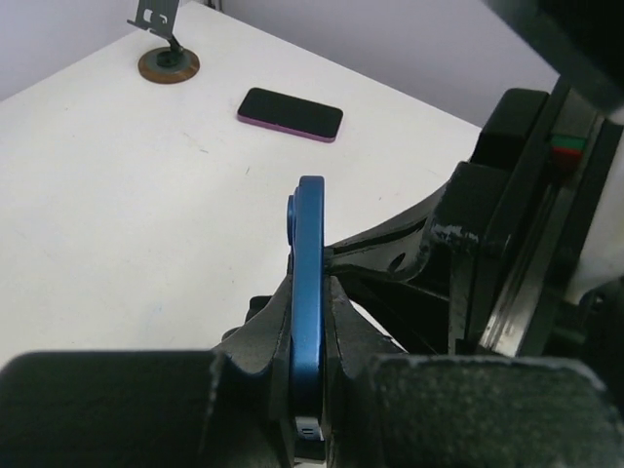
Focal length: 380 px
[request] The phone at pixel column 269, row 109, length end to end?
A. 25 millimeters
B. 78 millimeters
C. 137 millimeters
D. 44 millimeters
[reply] C.
